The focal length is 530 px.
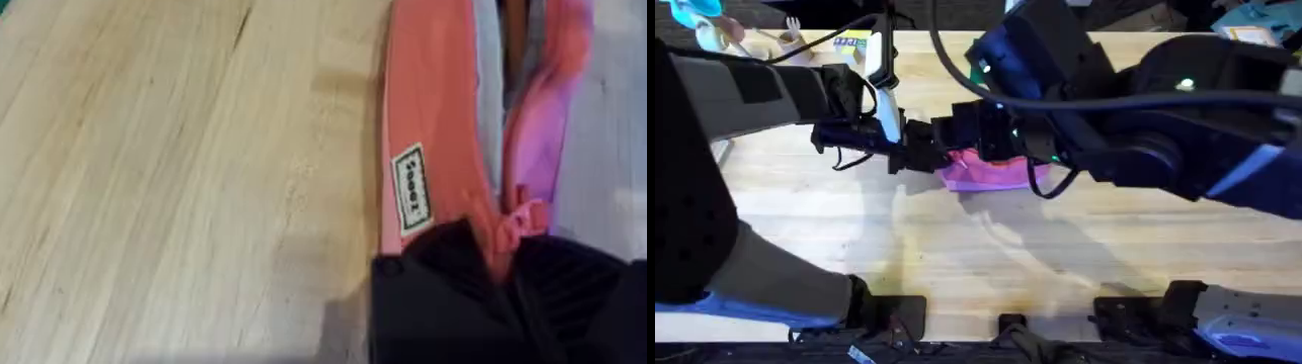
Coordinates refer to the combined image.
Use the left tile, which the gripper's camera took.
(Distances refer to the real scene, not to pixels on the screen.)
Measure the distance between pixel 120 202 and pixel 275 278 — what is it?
8.0cm

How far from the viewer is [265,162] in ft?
0.882

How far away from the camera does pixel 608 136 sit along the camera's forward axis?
0.293 metres

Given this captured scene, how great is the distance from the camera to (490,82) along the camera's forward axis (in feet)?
0.615

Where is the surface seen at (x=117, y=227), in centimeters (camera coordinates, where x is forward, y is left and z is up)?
(25.0, 9.3, -2.1)

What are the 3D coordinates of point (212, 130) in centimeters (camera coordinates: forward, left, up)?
(27.4, 5.5, 2.6)

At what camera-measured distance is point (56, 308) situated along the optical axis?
23.4 cm

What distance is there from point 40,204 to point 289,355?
0.132 metres

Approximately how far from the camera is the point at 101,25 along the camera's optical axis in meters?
0.293

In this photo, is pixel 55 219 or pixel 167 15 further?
pixel 167 15

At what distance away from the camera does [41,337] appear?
0.229 m

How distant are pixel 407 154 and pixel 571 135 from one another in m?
0.132

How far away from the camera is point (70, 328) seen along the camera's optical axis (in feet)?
0.757

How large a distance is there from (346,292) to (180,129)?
4.53 inches

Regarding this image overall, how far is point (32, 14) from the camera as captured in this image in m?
0.293

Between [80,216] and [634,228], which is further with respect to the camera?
[634,228]

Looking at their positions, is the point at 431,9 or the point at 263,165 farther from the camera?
the point at 263,165
